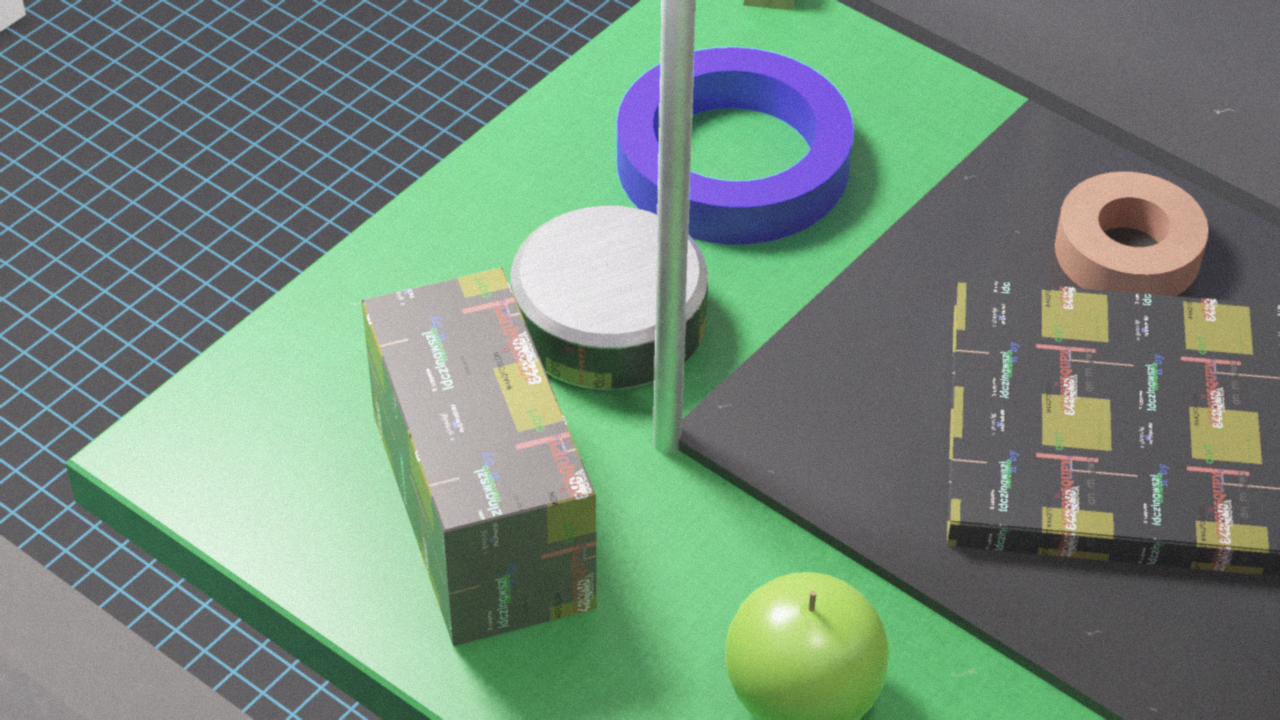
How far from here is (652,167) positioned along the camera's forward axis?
1.103 meters

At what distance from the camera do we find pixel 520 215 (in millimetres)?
1116

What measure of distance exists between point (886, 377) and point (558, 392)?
0.141 m

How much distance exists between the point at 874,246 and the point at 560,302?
156mm

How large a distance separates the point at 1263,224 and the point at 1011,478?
0.211 meters

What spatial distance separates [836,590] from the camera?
90.5 cm

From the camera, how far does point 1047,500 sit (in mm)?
977

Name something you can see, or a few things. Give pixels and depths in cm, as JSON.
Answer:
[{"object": "box", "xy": [481, 456], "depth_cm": 92.3}, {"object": "can", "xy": [600, 296], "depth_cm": 103.3}]

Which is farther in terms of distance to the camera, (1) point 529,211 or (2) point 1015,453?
(1) point 529,211

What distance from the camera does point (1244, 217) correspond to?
1.109 m

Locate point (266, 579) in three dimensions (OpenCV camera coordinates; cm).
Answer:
(-15.0, 8.8, 97.4)

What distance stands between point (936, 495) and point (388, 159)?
4.552 ft

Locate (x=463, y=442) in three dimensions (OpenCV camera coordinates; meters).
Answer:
(-0.067, 0.031, 0.927)

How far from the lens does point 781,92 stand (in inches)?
45.22

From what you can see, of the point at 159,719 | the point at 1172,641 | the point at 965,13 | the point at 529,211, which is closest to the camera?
the point at 159,719

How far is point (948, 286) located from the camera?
1078mm

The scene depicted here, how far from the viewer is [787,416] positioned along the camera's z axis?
1026 mm

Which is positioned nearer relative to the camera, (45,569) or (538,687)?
(45,569)
